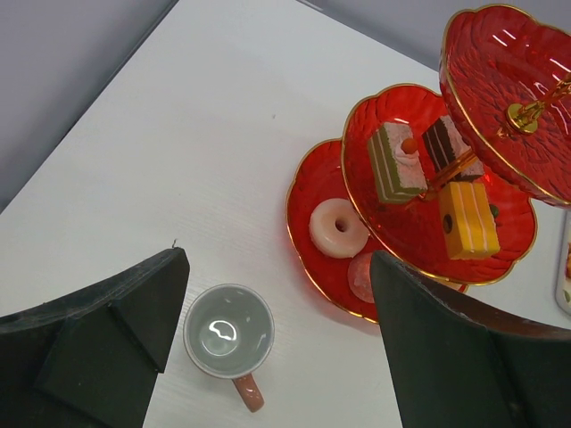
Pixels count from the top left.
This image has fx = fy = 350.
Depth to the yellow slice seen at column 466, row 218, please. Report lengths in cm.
29.8 centimetres.
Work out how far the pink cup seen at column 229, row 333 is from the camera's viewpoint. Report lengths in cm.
30.8 centimetres.
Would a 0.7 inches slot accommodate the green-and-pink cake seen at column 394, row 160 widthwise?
No.
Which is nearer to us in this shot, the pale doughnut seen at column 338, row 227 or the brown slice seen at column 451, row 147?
The brown slice.
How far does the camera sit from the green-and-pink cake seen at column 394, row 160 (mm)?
294 millimetres.
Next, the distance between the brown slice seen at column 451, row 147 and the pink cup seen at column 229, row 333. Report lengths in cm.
25.5 centimetres.
